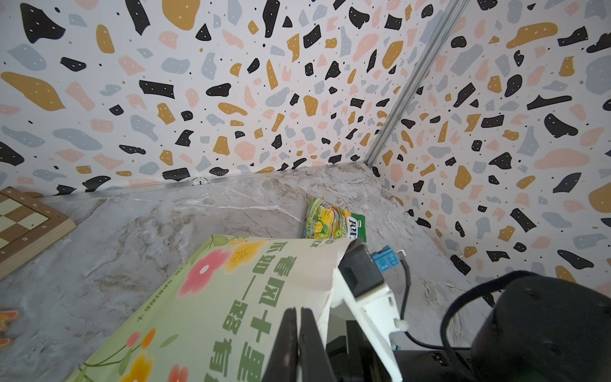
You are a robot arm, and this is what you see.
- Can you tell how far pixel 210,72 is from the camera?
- 40.5 cm.
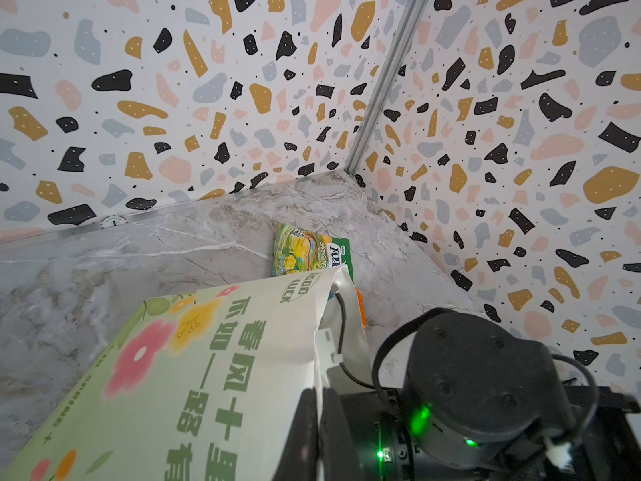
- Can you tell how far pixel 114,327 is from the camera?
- 36.4 cm.
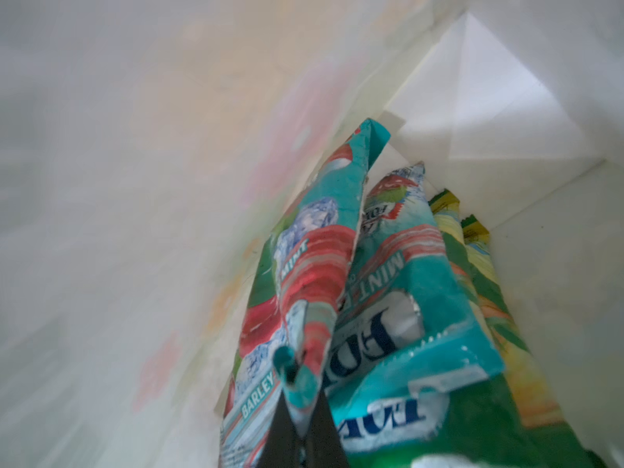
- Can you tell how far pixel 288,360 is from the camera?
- 8.1 cm.
